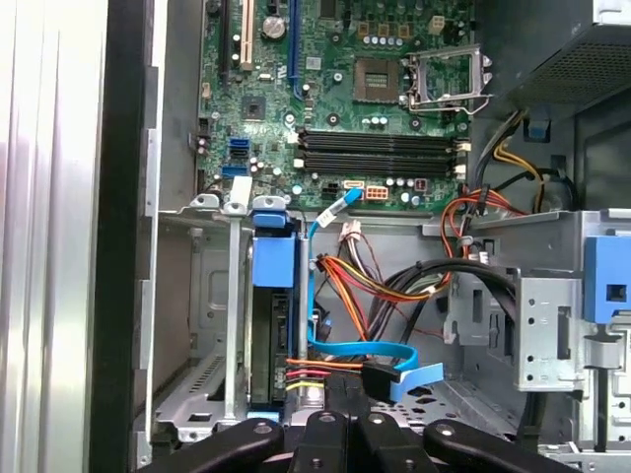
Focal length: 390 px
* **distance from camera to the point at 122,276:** 18.9 centimeters
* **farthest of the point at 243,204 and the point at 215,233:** The point at 215,233
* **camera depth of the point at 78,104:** 36.2 centimeters
